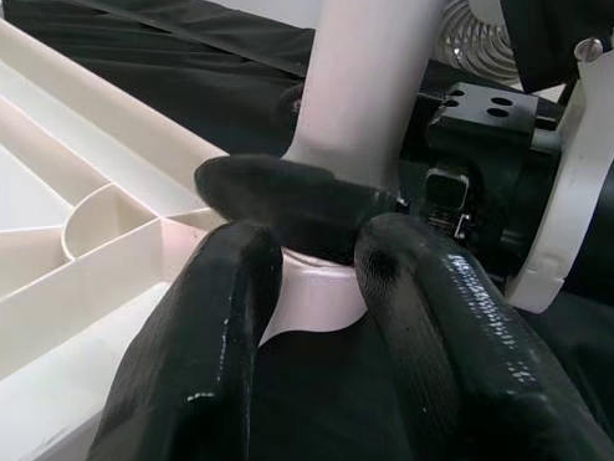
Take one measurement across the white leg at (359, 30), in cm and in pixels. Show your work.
Actual size ≈ 3.5 cm
Edges: (321, 19), (430, 51)
Size in the image = √((430 − 321)² + (51 − 19)²) = 114 px
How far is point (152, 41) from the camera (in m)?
0.418
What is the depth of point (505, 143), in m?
0.132
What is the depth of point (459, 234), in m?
0.141
